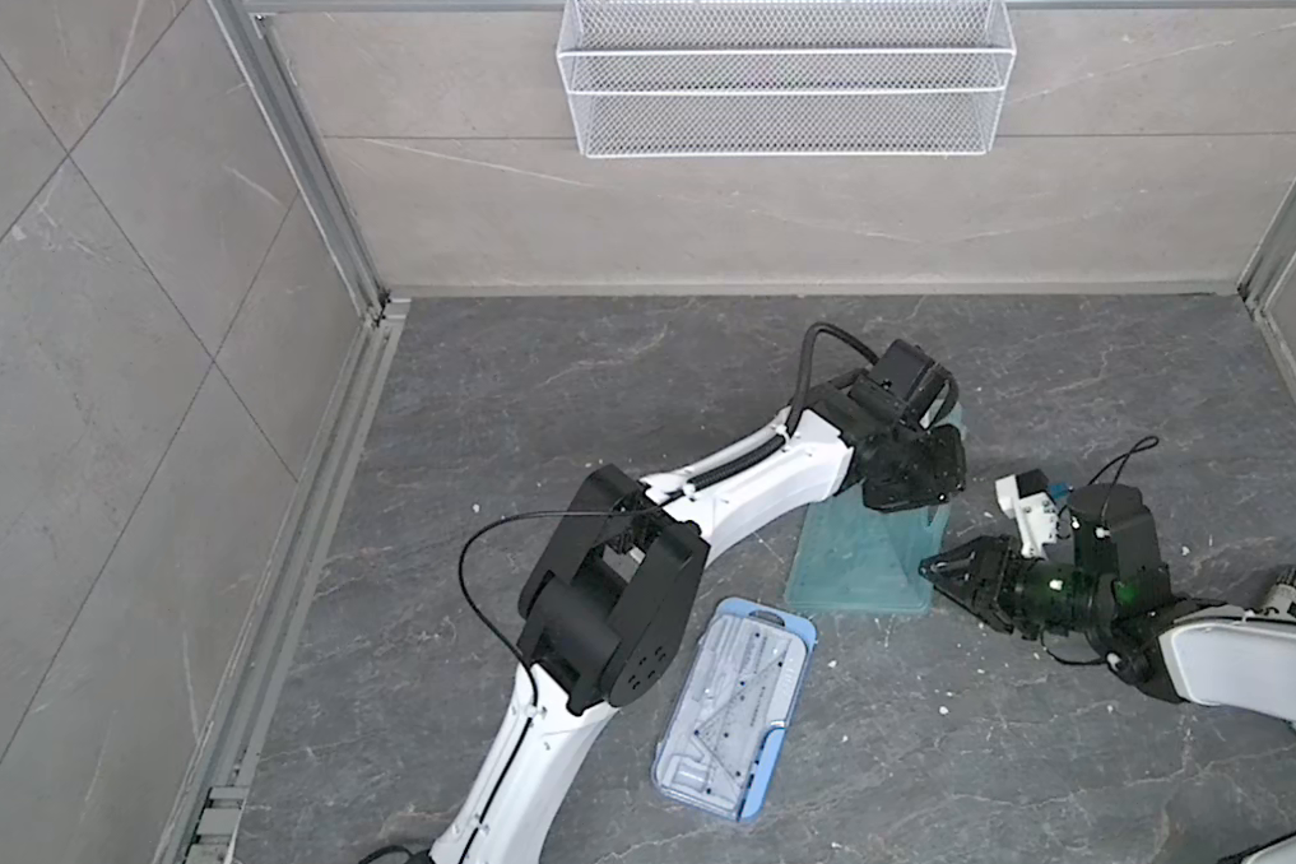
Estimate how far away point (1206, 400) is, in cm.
112.6
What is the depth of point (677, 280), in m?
1.27
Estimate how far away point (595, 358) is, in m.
1.17
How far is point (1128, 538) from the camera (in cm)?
72.2
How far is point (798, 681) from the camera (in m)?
0.88
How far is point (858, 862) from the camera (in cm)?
80.1
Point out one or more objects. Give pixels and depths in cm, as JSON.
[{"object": "white wire mesh basket", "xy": [916, 84], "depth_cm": 90.1}, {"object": "blue transparent geometry set case", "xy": [719, 746], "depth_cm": 84.3}]
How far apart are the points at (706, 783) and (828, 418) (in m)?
0.35
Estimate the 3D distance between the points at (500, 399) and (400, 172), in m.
0.30
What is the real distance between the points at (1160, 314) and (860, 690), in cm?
65.5
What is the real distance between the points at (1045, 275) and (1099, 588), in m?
0.61
